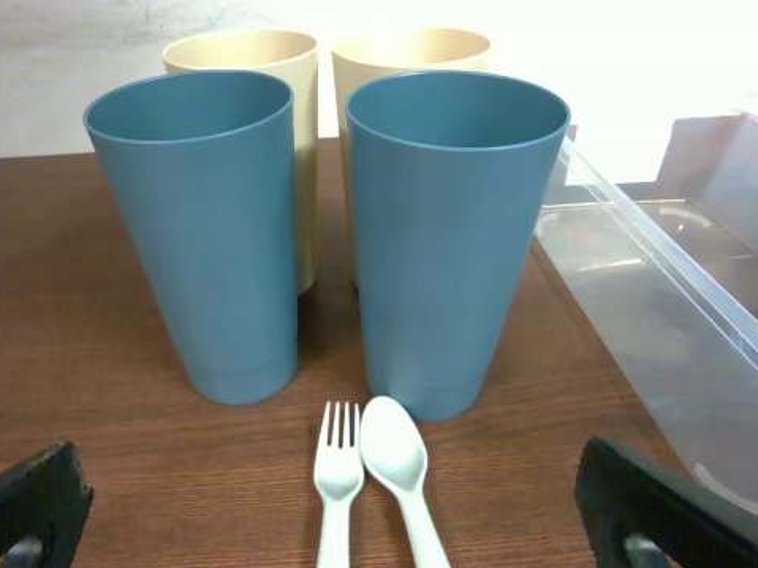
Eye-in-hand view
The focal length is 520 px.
### In which direction, right or left, would the container at column 741, row 192 travel across the frame if it were taken away from the middle?
1) left
2) right
2

### When the container at column 741, row 192 is dragged toward the photo's centre, which side of it leads, right or left?
1) left
2) right
1

